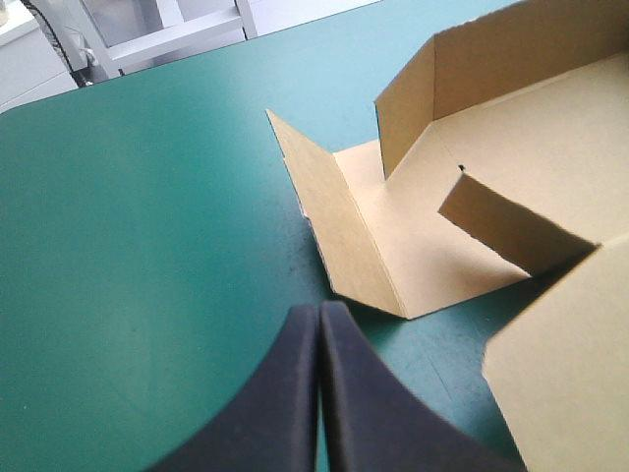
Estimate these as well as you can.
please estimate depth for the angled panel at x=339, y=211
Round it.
About 40 centimetres
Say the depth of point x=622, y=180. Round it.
About 39 centimetres
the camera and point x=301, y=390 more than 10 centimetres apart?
No
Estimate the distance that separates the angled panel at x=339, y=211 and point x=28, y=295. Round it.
About 30 centimetres
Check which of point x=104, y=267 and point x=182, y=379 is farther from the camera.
Point x=104, y=267
